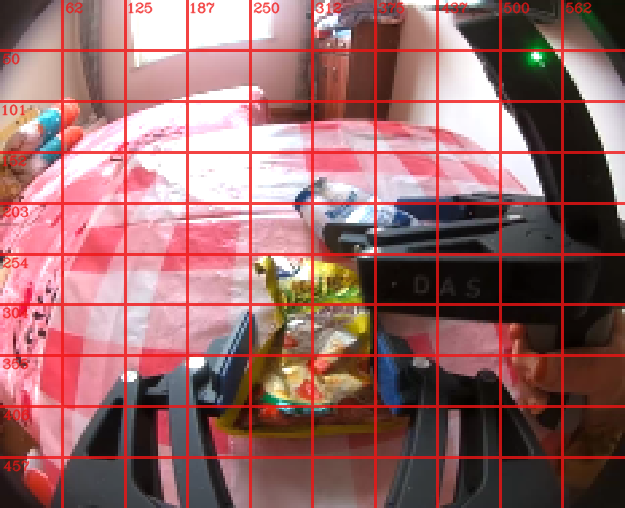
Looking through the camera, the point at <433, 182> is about 226 mm away.
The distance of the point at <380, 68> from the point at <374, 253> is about 1554 mm.
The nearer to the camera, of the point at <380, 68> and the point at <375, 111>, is the point at <380, 68>.
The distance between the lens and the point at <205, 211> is 181 mm.
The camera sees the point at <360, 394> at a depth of 78 mm.
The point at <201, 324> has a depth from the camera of 122 mm.
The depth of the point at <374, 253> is 75 mm.
